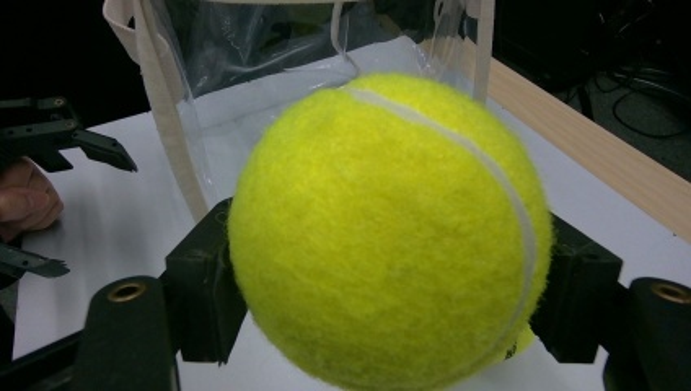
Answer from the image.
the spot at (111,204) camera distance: 0.333 m
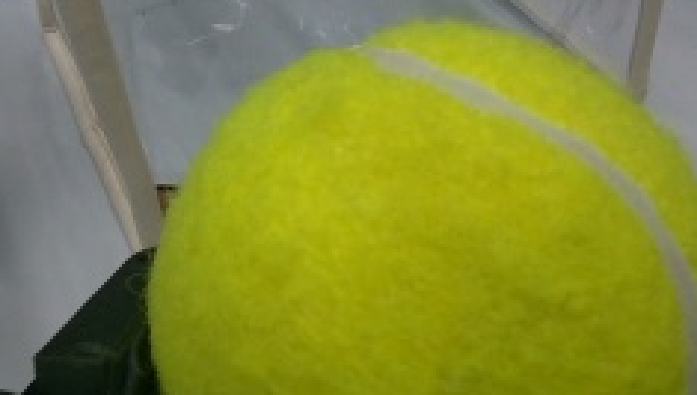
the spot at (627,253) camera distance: 0.050 m
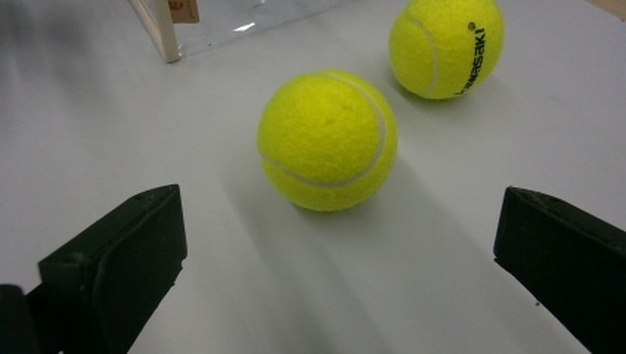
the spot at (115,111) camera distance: 0.210 m
